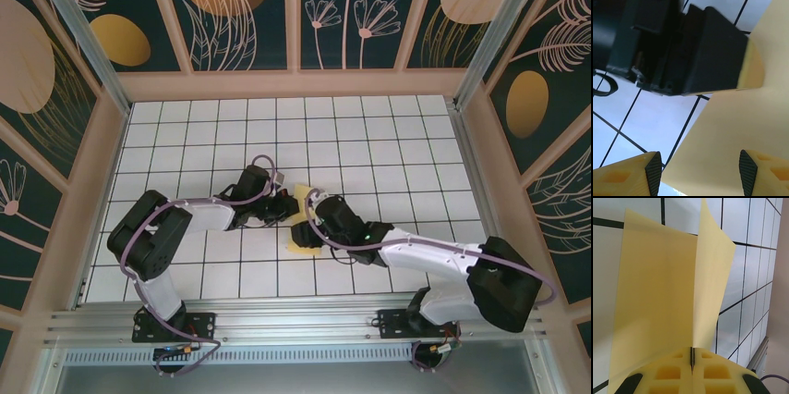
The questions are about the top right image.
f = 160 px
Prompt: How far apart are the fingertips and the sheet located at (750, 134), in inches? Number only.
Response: 2.0

